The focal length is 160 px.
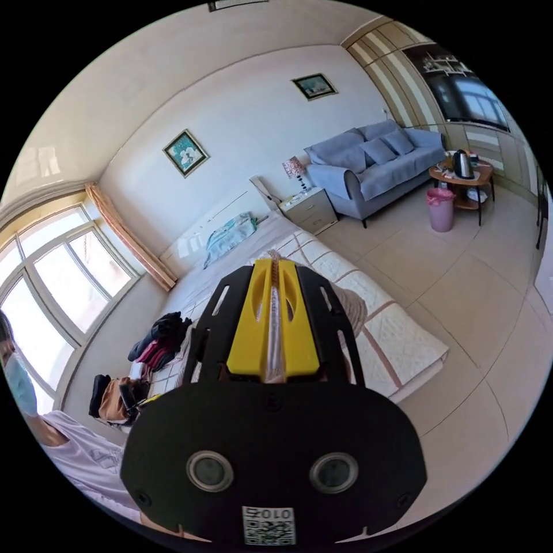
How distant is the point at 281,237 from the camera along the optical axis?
45.70 inches

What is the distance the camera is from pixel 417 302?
2.627ft

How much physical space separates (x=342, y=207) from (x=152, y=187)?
2.745 m

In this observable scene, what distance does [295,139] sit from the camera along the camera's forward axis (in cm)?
172.9

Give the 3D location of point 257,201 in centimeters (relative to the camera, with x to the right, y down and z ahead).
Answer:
(-26.4, -113.4, 211.1)

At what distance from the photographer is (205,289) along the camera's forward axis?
132.5 centimetres

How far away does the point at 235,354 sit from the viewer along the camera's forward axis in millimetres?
64

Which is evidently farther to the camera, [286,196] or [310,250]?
[286,196]

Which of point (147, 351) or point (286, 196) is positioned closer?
point (147, 351)

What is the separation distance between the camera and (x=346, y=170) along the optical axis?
1.233m

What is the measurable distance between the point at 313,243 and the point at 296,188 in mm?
1718

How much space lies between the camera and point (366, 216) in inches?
60.36

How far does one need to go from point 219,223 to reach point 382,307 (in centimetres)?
232.1

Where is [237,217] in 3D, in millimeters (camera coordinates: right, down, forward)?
(-548, -890, 2102)

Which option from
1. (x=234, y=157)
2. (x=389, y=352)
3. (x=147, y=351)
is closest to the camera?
(x=389, y=352)

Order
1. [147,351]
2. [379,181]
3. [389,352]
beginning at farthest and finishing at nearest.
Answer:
[379,181]
[147,351]
[389,352]

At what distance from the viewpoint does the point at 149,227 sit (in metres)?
2.025

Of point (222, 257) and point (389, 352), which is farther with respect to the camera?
point (222, 257)

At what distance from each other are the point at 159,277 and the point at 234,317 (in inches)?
105.49

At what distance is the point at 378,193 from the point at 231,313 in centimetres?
193.4

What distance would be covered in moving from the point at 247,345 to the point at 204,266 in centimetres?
211.9

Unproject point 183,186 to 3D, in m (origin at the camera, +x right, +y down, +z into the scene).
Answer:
(-1.349, -1.378, 1.868)

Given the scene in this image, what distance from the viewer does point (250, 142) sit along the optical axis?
5.612 ft
